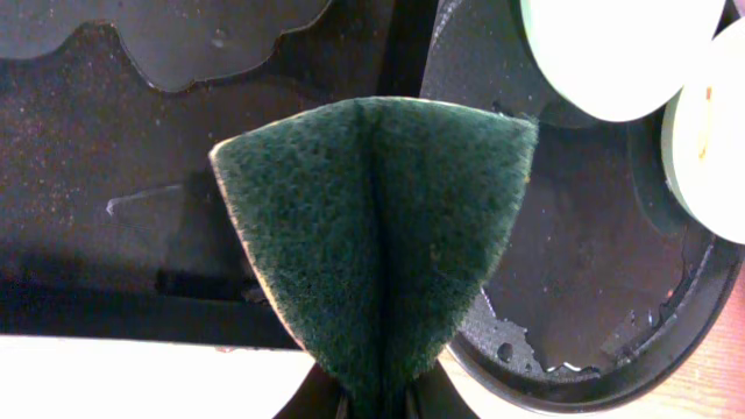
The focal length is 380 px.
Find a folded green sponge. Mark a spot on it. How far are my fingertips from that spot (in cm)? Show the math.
Where the fingertips would meet: pixel (372, 345), depth: about 9.5 cm
Folded green sponge: pixel (373, 233), depth: about 7.7 cm
Ahead = object depth - fingertip depth = 7.7 - 9.5 = -1.8 cm
Right of the fingertips: about 0.0 cm
Down from the fingertips: about -2.9 cm
Straight-line distance = sqrt(ahead^2 + right^2 + down^2) = sqrt((-1.8)^2 + 0.0^2 + (-2.9)^2) = 3.4 cm
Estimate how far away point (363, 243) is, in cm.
7.6
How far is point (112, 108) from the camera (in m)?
0.168
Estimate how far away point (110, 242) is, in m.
0.171
